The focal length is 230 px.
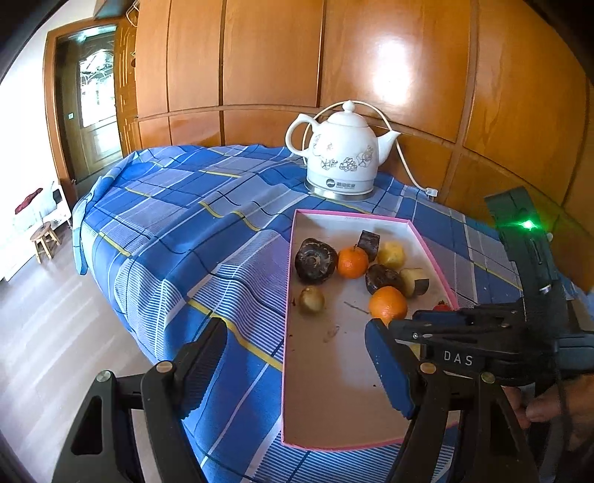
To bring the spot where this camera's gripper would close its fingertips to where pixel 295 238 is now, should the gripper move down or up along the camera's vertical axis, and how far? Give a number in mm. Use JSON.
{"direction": "up", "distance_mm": 64}

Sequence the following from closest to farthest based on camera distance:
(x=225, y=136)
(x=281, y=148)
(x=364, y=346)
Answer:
(x=364, y=346), (x=281, y=148), (x=225, y=136)

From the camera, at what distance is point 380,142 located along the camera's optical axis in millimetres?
397

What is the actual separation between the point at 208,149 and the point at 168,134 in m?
0.435

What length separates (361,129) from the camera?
0.372 m

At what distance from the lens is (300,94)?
0.530 meters

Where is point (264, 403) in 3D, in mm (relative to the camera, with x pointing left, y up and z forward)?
(26, -124, 167)

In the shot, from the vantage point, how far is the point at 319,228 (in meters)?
0.348

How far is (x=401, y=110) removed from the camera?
0.432 metres

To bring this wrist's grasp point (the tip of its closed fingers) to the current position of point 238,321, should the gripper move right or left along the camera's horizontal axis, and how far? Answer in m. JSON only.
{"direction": "left", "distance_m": 0.054}

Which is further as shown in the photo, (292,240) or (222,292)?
(292,240)

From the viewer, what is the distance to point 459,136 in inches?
15.36

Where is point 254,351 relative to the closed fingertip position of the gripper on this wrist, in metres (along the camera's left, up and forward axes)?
(0.037, -0.052, 0.069)

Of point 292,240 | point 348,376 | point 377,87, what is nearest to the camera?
point 348,376

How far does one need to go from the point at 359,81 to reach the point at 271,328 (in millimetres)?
598

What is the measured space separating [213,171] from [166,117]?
0.667 m

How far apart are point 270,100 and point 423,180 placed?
0.506m

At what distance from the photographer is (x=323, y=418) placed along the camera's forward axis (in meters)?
0.150

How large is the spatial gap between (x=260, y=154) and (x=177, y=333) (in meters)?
0.611

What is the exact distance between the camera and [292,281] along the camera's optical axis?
0.259 meters

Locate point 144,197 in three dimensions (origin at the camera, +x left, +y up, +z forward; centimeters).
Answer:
(36.3, 14.9, 44.7)

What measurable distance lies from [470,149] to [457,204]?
0.519 feet

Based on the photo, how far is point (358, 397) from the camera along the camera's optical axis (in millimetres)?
164

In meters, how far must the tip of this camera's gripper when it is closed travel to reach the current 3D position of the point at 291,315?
0.101

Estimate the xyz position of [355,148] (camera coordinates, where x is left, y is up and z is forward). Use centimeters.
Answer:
(-11.2, 20.5, 37.6)

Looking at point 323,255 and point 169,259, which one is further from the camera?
point 169,259
